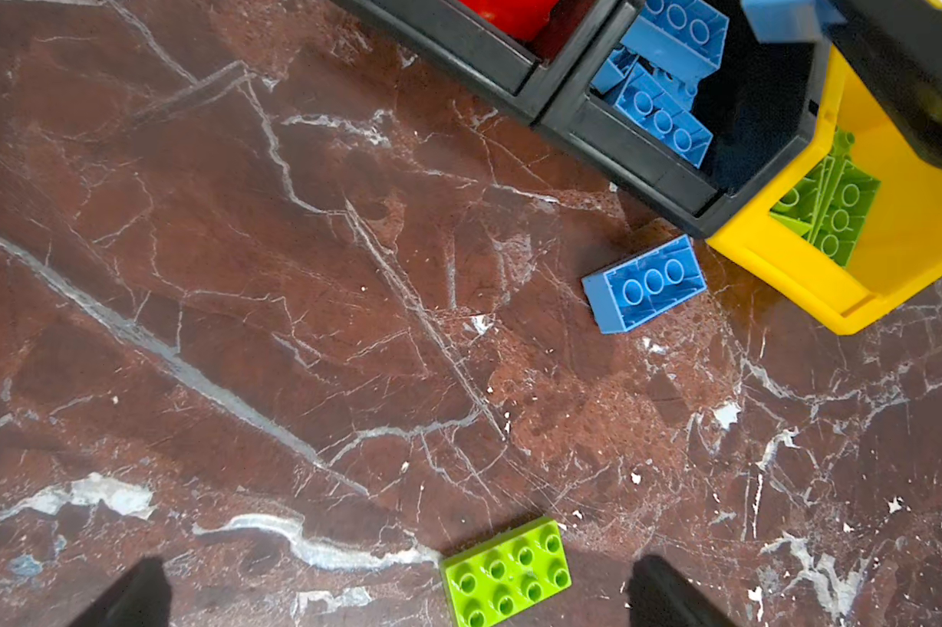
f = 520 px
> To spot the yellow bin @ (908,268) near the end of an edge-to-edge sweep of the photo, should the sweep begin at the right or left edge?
left
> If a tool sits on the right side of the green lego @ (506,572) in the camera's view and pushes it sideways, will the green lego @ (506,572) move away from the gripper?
no
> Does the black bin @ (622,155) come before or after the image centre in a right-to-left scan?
before
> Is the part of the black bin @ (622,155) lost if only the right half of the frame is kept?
no
